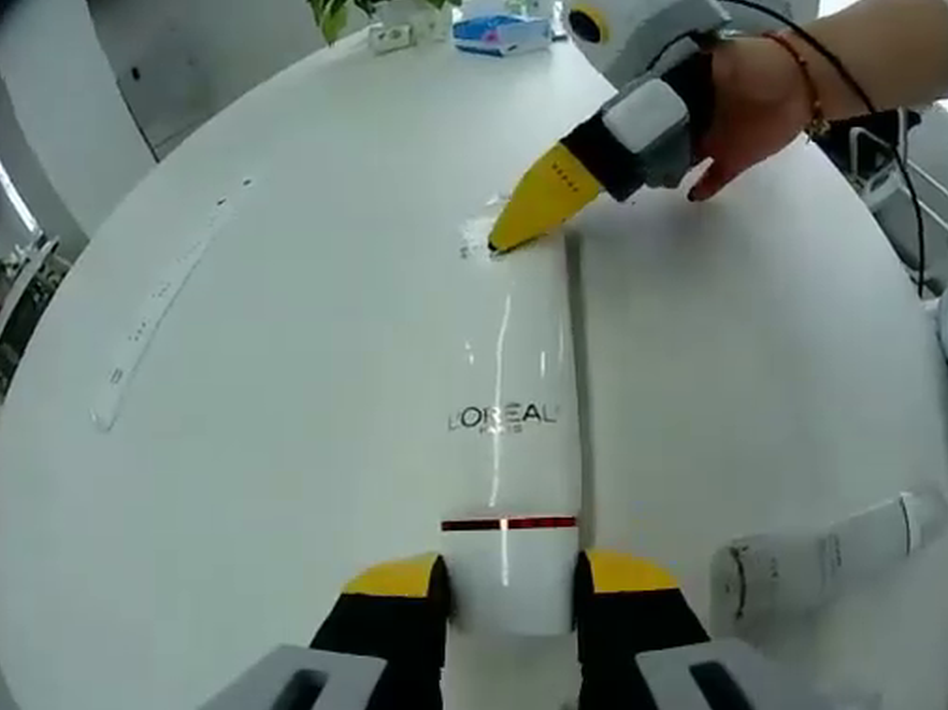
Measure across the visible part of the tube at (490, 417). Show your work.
Physical size ≈ 4.3 cm
Opposite edges: (445, 417), (576, 417)
Size in pixels = 576 − 445 = 131 px
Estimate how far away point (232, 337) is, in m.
0.196
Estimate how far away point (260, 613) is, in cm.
11.8
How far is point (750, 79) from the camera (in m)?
0.111
